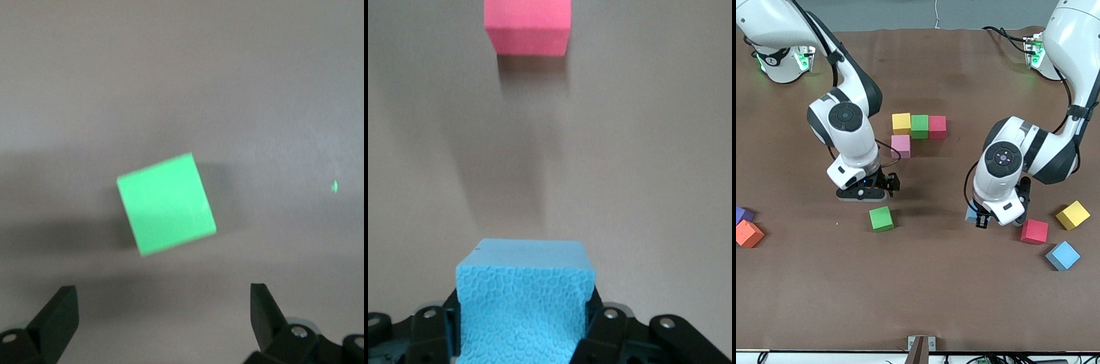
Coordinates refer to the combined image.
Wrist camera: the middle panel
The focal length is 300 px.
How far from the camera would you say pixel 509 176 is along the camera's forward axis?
0.900 ft

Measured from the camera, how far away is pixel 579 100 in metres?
0.27

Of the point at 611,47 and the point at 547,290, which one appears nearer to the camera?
the point at 547,290

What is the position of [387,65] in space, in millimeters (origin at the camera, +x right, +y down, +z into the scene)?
(-143, -103, 263)

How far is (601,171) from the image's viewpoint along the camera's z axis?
0.903 ft

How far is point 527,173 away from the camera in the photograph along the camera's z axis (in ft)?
0.90

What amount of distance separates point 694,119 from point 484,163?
192 millimetres

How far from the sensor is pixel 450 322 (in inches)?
4.70

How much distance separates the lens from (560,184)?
27.6 centimetres

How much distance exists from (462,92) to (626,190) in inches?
6.75

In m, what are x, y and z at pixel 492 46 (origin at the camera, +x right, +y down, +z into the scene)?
(-0.050, -0.118, 0.264)

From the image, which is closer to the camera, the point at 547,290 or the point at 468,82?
the point at 547,290

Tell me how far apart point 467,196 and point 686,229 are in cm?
20.6

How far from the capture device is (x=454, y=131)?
27.0 centimetres

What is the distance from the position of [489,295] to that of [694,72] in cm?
25.6

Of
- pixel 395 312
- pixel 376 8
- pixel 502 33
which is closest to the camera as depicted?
pixel 502 33

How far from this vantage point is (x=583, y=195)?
27.7 centimetres
